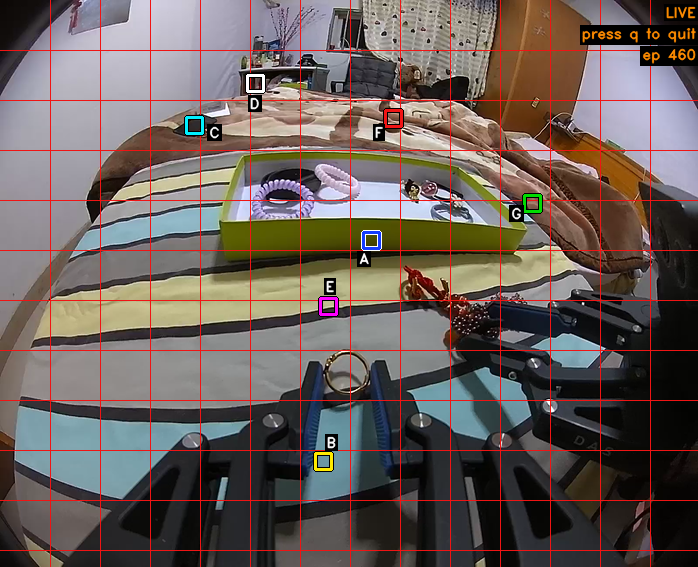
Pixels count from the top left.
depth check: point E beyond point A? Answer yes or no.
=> no
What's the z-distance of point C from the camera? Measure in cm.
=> approximately 59.9 cm
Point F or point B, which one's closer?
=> point B
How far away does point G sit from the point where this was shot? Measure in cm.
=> approximately 56.5 cm
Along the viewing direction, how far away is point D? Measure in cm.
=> approximately 180.1 cm
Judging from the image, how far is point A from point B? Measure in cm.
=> approximately 14.9 cm
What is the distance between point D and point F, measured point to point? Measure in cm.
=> approximately 187.2 cm
